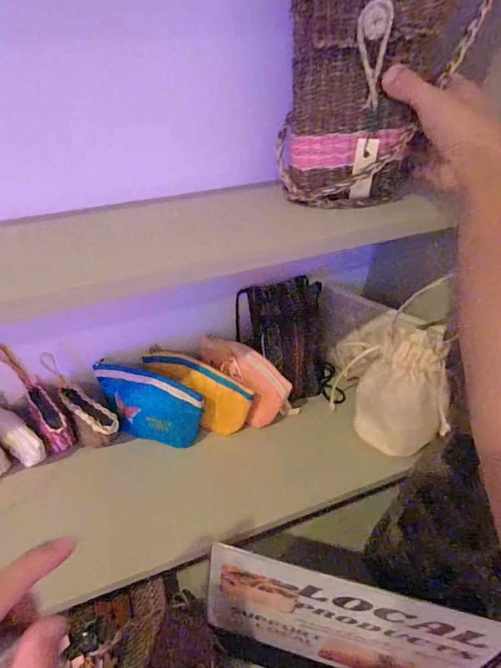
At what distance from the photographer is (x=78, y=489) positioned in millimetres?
489

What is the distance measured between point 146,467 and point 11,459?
184 millimetres

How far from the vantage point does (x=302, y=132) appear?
458 millimetres

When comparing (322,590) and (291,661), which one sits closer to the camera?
(322,590)

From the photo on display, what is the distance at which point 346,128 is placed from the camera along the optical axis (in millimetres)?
453

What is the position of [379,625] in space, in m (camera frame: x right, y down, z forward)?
(0.135, 0.316, 0.413)

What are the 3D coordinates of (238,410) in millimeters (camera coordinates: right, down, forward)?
(-21, 112, 549)

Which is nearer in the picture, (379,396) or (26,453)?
(26,453)

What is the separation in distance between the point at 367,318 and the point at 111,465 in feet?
1.46

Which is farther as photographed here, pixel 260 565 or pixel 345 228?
pixel 345 228

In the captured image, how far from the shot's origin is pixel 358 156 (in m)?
0.46

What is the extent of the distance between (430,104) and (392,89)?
0.118 ft

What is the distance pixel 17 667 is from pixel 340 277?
0.63m

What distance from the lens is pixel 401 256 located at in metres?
0.66

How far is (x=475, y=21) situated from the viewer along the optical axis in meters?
0.45

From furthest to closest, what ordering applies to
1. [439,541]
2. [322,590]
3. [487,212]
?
[439,541], [322,590], [487,212]

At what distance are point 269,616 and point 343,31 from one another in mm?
608

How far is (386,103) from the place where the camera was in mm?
440

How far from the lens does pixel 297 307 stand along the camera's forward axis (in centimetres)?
60.1

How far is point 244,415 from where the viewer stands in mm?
554

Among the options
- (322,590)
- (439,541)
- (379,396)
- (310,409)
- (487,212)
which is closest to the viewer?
(487,212)

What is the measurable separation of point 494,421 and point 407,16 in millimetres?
334

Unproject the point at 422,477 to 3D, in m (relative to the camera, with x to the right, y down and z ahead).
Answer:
(0.204, 0.185, 0.511)
